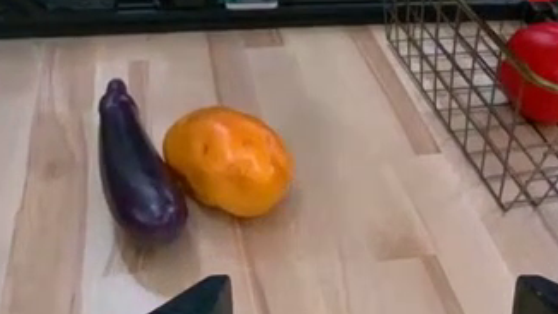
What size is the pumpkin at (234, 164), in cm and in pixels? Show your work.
Real size ≈ 8.3 cm
Endpoints: (185, 115), (274, 205)
Apparent size = √((274 - 185)² + (205 - 115)²) = 127 px
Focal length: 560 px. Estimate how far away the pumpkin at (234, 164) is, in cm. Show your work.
Distance = focal length × real size / apparent size = 560 × 8.3 / 127 = 36.6 cm
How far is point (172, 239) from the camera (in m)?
0.332
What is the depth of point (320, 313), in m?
0.328
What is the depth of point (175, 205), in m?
0.330
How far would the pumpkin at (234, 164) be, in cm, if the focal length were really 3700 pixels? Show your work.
Distance = focal length × real size / apparent size = 3700 × 8.3 / 127 = 241.8 cm
